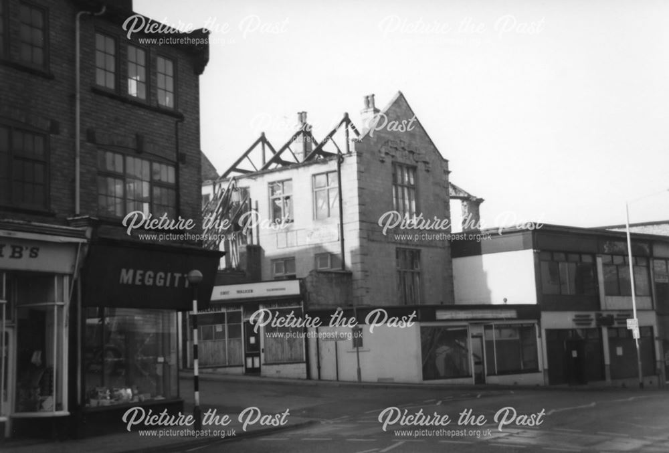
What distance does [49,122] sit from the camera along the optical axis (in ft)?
60.4

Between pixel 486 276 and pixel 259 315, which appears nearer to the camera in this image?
pixel 259 315

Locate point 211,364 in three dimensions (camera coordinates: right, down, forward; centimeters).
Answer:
(-558, 623, 3638)

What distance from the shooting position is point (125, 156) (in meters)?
20.3

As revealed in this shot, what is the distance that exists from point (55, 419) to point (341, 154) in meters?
23.1

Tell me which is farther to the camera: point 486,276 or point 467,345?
point 486,276

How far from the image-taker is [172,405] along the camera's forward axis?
69.1 ft

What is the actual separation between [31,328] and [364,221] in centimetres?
2177

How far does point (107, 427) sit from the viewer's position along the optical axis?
62.1ft

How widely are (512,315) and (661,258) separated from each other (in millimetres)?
16136

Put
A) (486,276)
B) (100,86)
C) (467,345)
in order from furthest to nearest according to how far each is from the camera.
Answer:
(486,276)
(467,345)
(100,86)

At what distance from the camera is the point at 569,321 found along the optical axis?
135 ft

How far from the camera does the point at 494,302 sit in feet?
137

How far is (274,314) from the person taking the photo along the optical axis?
35.1 meters

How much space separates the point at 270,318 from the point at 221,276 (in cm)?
461

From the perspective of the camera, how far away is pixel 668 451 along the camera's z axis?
46.0ft

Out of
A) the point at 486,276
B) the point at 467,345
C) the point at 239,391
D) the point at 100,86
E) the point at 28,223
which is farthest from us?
the point at 486,276

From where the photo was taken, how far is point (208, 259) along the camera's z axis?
2195 centimetres

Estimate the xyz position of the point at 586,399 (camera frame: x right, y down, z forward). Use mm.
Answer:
(8357, 5727, 26719)

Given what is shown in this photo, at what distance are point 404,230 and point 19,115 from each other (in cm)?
2551

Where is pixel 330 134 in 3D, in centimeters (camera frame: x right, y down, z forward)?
(-19, -465, 4081)

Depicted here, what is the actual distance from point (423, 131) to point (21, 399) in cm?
2859

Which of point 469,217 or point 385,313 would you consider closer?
point 385,313
